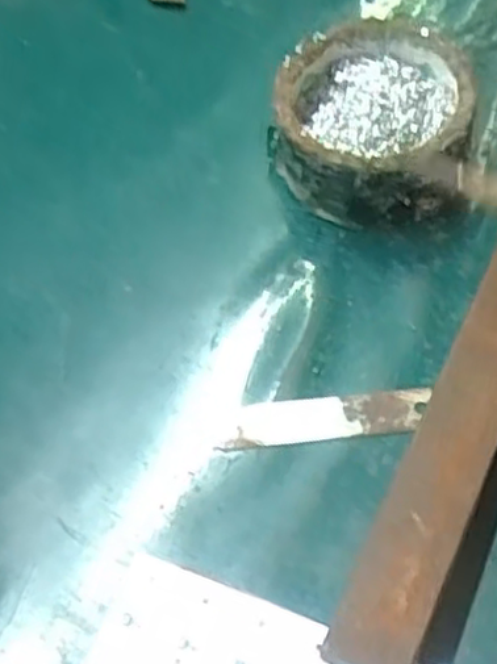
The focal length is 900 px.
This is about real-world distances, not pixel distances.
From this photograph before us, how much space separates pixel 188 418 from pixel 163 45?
203mm

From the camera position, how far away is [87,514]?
0.34m

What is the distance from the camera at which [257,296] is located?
384mm

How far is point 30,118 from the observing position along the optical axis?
0.45 metres

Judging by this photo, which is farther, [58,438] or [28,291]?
[28,291]

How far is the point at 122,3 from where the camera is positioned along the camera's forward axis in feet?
1.58

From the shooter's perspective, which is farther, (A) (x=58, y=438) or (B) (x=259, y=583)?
(A) (x=58, y=438)

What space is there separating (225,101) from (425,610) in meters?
0.26

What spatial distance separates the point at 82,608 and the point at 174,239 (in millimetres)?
162

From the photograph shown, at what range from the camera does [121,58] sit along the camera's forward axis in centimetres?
45.8

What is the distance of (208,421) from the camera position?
35.6 cm

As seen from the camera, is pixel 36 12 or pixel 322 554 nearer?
pixel 322 554

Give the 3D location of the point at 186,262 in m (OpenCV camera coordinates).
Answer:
(-0.026, -0.030, 0.395)

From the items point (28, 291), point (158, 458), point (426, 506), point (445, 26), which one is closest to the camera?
point (426, 506)

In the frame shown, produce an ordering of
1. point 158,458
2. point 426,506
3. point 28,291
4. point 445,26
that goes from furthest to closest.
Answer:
1. point 445,26
2. point 28,291
3. point 158,458
4. point 426,506

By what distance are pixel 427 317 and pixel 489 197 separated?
2.52 inches

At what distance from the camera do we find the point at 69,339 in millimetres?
380

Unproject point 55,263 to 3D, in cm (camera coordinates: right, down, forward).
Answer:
(-8.2, -2.9, 39.9)

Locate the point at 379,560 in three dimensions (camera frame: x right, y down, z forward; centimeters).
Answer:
(4.3, 7.6, 29.3)

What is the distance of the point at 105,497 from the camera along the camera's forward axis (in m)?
0.34

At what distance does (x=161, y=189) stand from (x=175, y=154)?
2.0 centimetres

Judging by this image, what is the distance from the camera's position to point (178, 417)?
1.178ft

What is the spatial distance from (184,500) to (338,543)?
6.1cm
